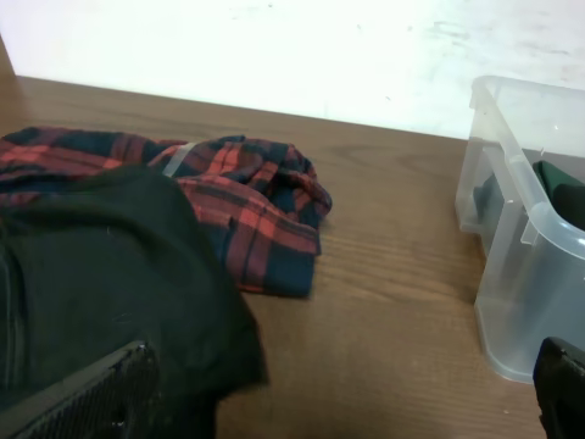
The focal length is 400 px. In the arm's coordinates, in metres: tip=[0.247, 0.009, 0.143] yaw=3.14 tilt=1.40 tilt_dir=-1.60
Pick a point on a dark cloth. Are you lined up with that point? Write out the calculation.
Dark cloth: at (245, 178)
Where the gripper would land, going straight down: below the picture
Error right in the picture ≈ -0.066 m
Error up in the picture ≈ 0.233 m
Picture right, in the arm's axes = (cos(yaw), sin(yaw)) = (cos(3.14), sin(3.14)) = (-1.000, 0.002)
Picture up, in the arm's axes = (-sin(yaw), cos(yaw)) = (-0.002, -1.000)
Move = error right * picture right + error up * picture up = -0.066 * (-1.000, 0.002) + 0.233 * (-0.002, -1.000) = (0.066, -0.233) m
Target = tip + move = (0.247, 0.009) + (0.066, -0.233) = (0.313, -0.224) m
Distance to move = sqrt(0.066^2 + (-0.233)^2) = 0.242 m
Lined up (within 0.02 m)? 0.242 >= 0.02, so no
